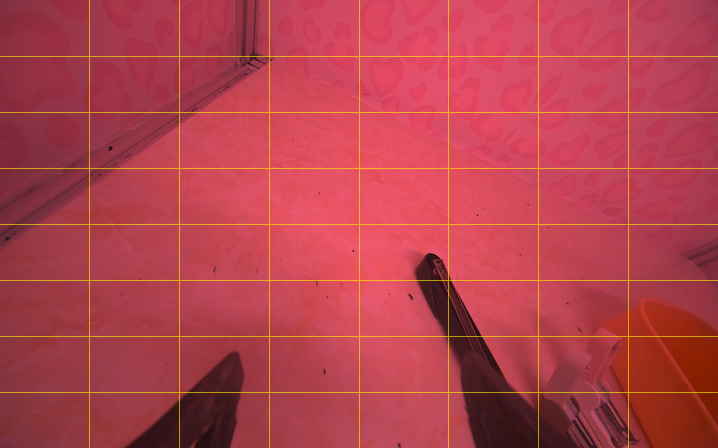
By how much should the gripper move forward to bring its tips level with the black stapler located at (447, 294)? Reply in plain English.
Roughly 5.7 inches.
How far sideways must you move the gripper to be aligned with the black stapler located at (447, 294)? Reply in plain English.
4.2 inches right to line up with the black stapler located at (447, 294).
